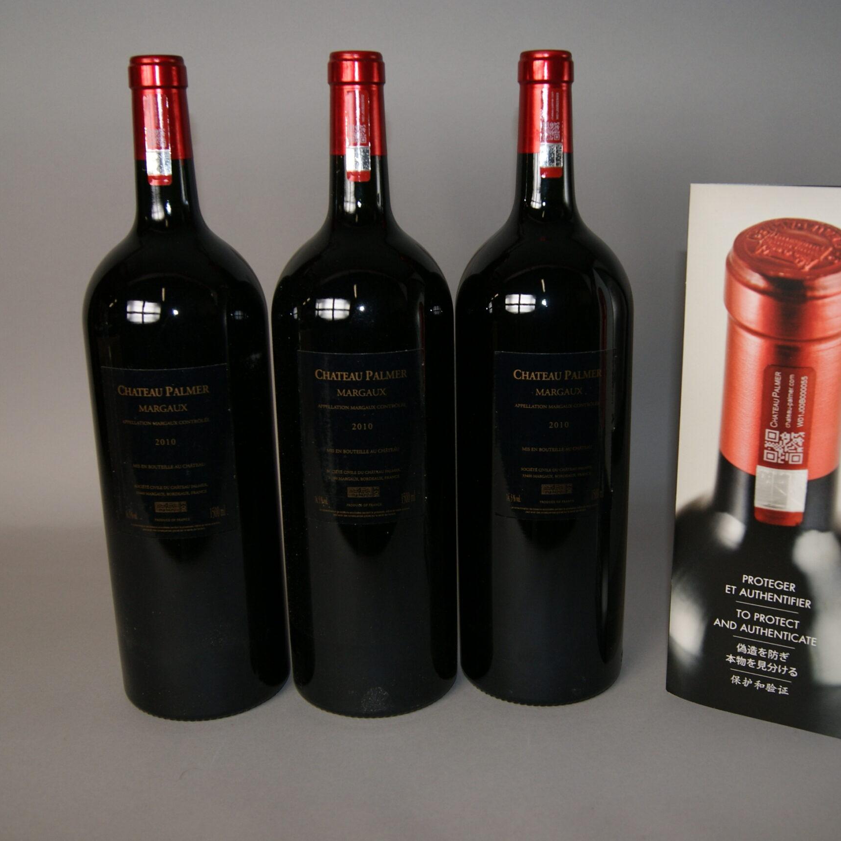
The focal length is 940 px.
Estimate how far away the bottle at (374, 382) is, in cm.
52.9
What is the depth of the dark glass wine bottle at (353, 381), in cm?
52.9
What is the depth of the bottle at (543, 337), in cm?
53.9
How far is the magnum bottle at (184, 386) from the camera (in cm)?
53.3
